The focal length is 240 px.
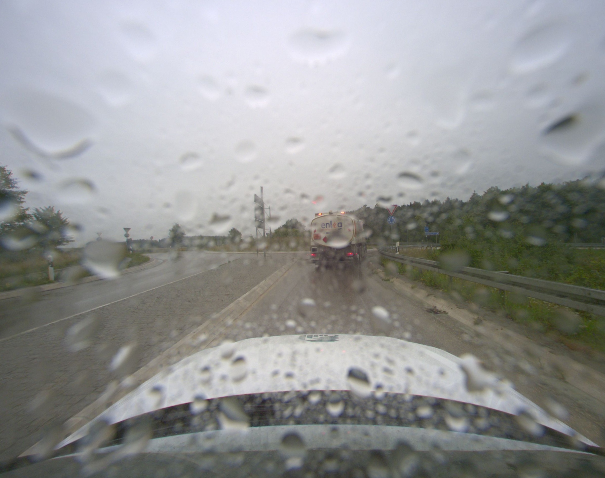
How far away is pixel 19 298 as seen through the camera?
8304 millimetres

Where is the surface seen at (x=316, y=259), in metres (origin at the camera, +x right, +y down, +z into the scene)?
(0.73, 1.08, 12.85)

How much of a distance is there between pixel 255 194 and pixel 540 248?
17236 mm

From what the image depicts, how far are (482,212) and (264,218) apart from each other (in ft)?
73.6

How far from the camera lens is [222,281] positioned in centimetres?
845

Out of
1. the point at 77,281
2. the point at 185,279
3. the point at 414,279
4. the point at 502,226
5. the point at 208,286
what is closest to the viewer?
the point at 208,286

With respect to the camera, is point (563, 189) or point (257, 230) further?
point (563, 189)

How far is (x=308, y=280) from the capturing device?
12.8 meters

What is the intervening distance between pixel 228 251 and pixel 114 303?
25.1 metres

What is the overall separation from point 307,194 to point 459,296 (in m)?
8.99

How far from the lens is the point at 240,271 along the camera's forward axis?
1088 centimetres

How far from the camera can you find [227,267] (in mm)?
13209

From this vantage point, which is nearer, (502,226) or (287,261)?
(287,261)

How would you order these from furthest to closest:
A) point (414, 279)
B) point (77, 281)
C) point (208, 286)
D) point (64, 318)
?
point (77, 281) → point (414, 279) → point (208, 286) → point (64, 318)

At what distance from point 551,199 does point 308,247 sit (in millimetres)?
57730

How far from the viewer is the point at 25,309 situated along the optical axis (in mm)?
9988

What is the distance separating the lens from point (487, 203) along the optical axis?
2349 cm

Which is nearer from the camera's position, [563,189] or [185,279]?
[185,279]

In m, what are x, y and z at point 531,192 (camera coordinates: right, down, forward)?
(45.51, -9.21, 46.19)

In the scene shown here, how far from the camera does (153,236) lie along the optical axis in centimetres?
4887

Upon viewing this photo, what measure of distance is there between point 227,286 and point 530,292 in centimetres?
705

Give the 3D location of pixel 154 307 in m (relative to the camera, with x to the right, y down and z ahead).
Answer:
(-3.04, 1.40, 5.19)

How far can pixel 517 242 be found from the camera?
575 inches
